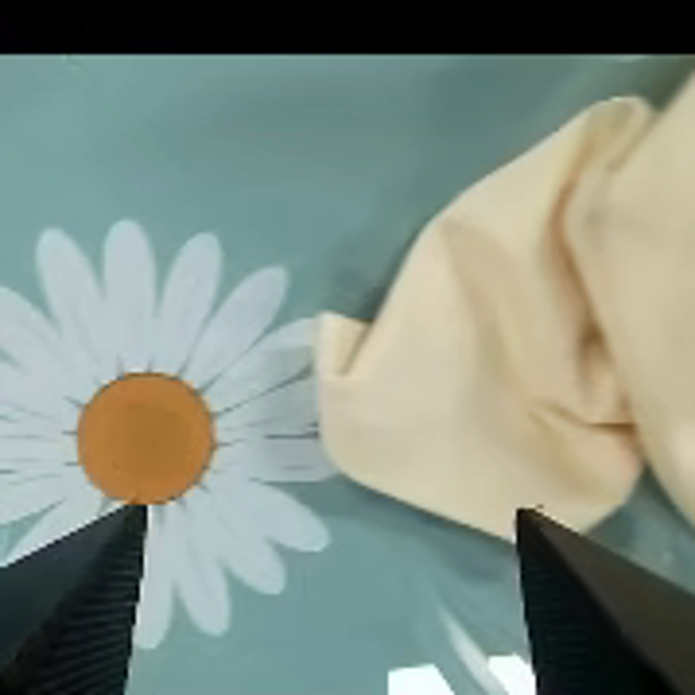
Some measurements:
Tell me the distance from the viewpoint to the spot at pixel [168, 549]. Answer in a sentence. Relative to the camera, the spot at pixel [168, 549] sits at a depth of 0.26 m.
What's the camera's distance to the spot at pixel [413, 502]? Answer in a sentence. The depth of the spot at pixel [413, 502] is 0.28 m.
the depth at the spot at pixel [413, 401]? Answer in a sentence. Judging by eye, the spot at pixel [413, 401] is 0.28 m from the camera.
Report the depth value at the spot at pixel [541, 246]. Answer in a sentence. In camera coordinates, the spot at pixel [541, 246] has a depth of 0.28 m.
